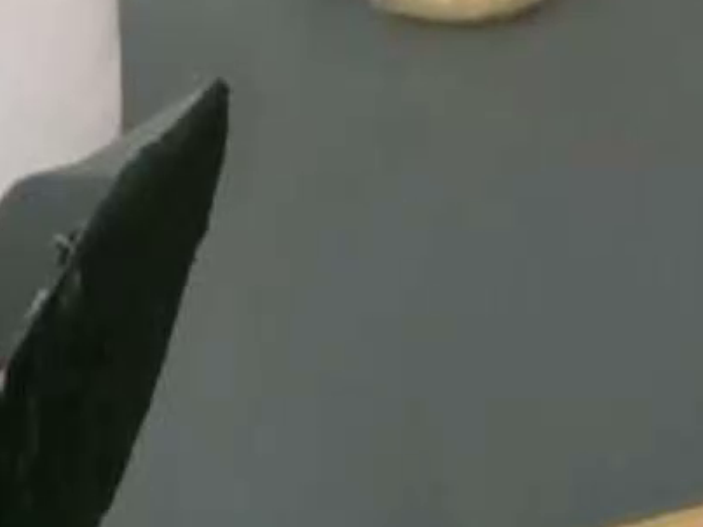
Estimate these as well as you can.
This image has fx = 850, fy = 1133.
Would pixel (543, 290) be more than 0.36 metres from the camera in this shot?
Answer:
no
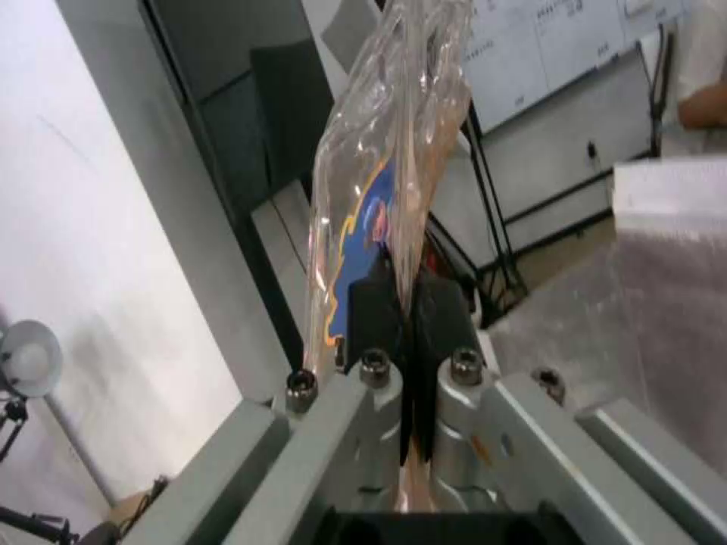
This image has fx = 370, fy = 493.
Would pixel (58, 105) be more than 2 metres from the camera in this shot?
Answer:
no
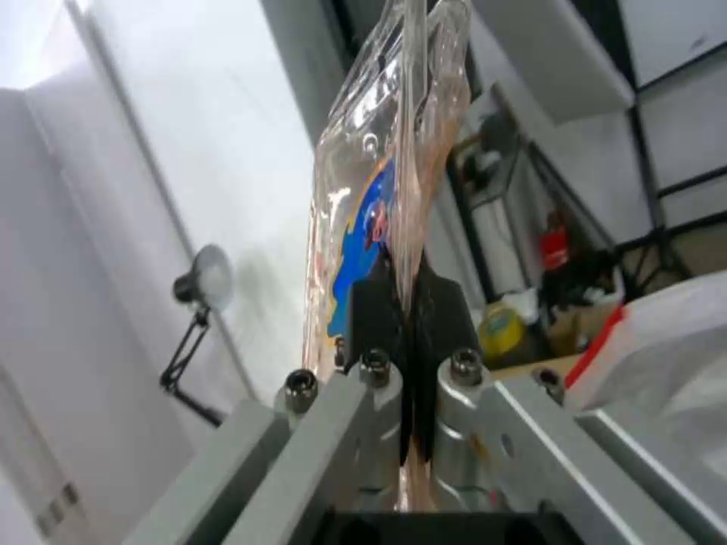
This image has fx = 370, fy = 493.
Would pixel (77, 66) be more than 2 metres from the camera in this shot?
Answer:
no
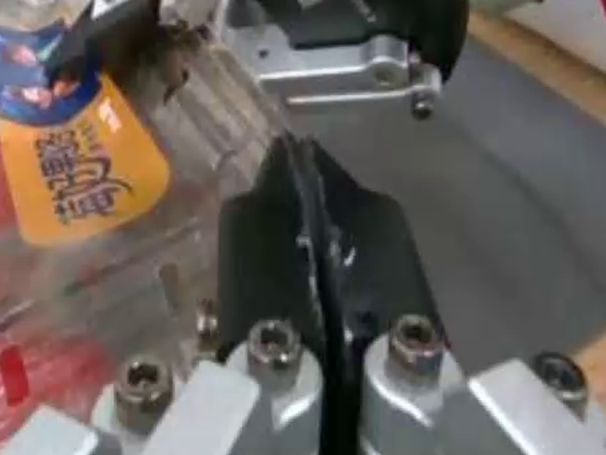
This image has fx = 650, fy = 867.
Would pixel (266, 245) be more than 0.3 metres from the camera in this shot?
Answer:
no
